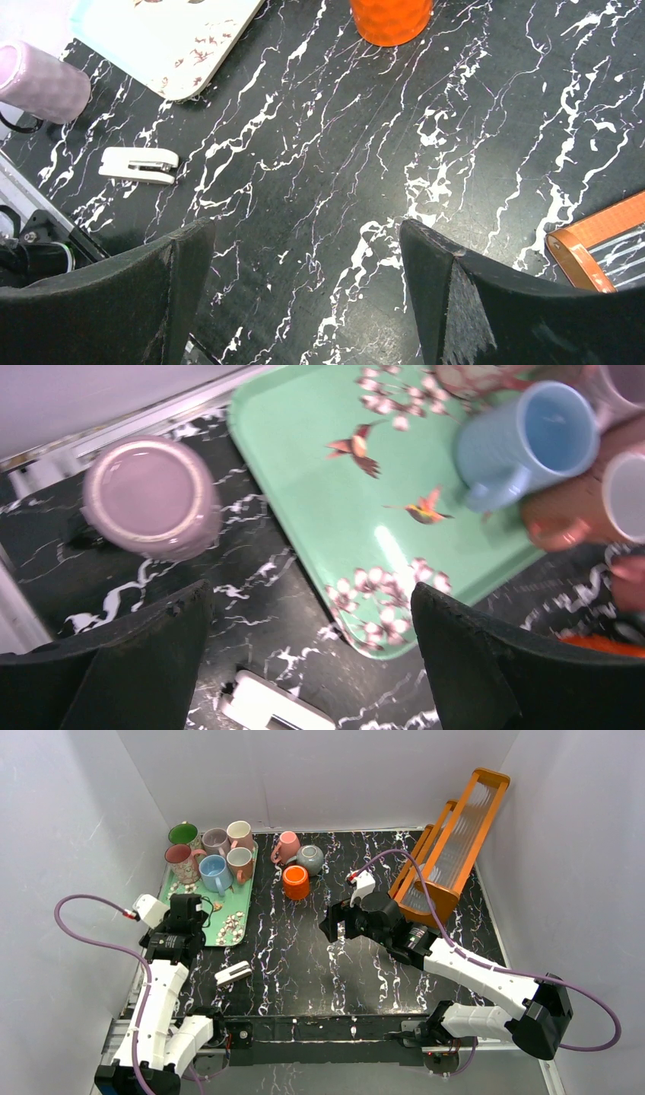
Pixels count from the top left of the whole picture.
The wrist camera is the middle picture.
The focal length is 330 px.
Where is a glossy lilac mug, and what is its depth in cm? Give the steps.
Pixel: (149, 498)
Edges: (136, 553), (172, 441)
Apparent size = √((172 - 136)² + (553 - 441)²) = 118 px
Physical size ≈ 8.1 cm
Distance = focal length × physical size / apparent size = 330 × 8.1 / 118 = 22.7 cm
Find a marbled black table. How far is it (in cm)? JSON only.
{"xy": [251, 593], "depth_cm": 31.5}
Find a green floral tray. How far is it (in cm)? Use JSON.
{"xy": [319, 479], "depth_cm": 33.5}
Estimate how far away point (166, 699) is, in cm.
10.3
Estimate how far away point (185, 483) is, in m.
0.226
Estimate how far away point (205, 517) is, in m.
0.232
